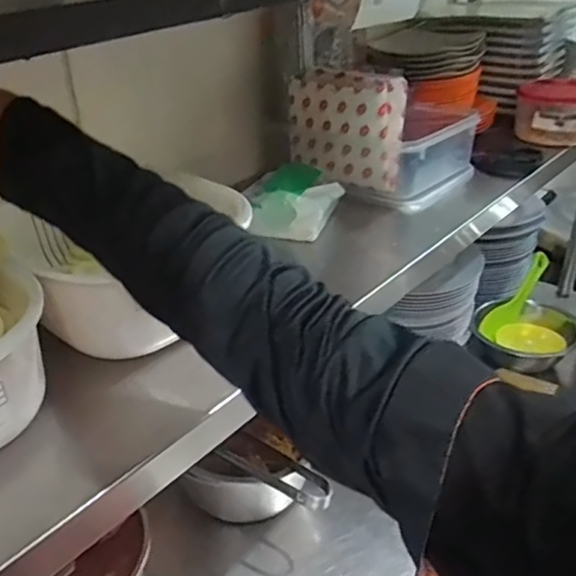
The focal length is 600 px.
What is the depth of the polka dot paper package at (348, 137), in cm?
70.8
